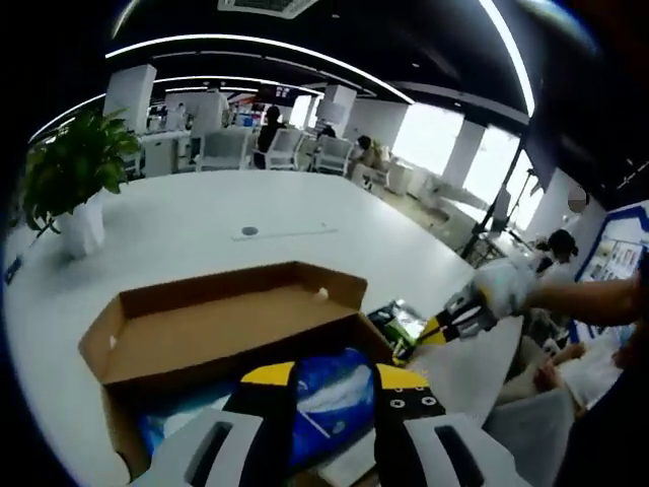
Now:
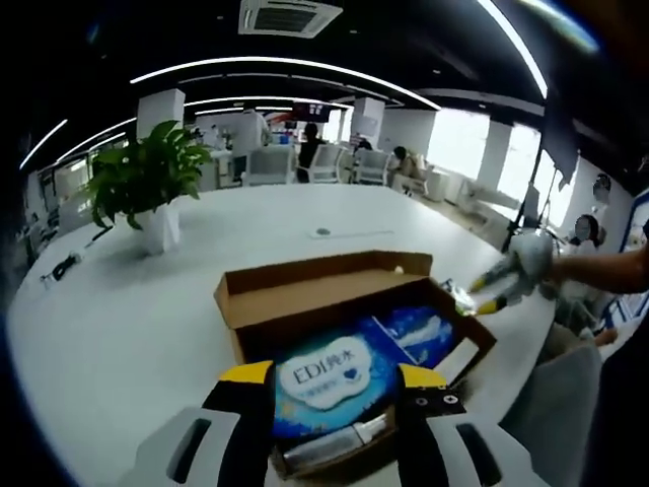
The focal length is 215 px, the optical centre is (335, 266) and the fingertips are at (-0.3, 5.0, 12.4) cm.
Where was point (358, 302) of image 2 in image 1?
[259, 350]
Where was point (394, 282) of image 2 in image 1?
[312, 321]
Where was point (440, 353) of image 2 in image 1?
[361, 425]
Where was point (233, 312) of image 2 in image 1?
[115, 354]
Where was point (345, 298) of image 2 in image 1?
[242, 349]
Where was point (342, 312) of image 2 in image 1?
[239, 361]
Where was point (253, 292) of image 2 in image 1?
[149, 318]
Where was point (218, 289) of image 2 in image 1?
[91, 329]
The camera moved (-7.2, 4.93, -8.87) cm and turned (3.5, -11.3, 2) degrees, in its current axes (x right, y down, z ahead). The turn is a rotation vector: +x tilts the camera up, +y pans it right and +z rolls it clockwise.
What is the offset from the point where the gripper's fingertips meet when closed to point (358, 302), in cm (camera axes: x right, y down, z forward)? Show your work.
In image 1: (259, 350)
Lens distortion: too large to triangulate
Estimated depth ≈ 26.7 cm
Right of the camera = (x - centre x) * depth / focal length = (358 - 335) * 26.7 / 215 = 2.9 cm
Down from the camera = (y - centre y) * depth / focal length = (302 - 266) * 26.7 / 215 = 4.5 cm
Offset = (right, down, depth) - fingertips = (2.9, 4.5, 26.7) - (-0.3, 5.0, 12.4) = (3.2, -0.5, 14.3) cm
Would the fingertips close on that exact spot? no
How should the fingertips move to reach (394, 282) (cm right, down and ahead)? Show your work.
In image 1: (312, 321)
Lens distortion: small
Corrected for the turn = (312, 321) rotated by (-3.5, 11.3, -2) degrees = (357, 335)
Parallax in y = 335 - 282 = 53 px
Pixels from centre = 335 - 266 = 69 px
Depth = (focal length * move down - pixels from centre * move ahead) / parallax = (215 * 4.93 - 69 * (-8.87)) / 53 = (1059.95 - (-612.03)) / 53 = 1671.98 / 53 = 31.5 cm
Right of the camera ≈ 8.9 cm
Down from the camera ≈ 2.4 cm
Offset = (right, down, depth) - fingertips = (8.9, 2.4, 31.5) - (-0.3, 5.0, 12.4) = (9.2, -2.6, 19.1) cm
Would the fingertips close on that exact spot? no
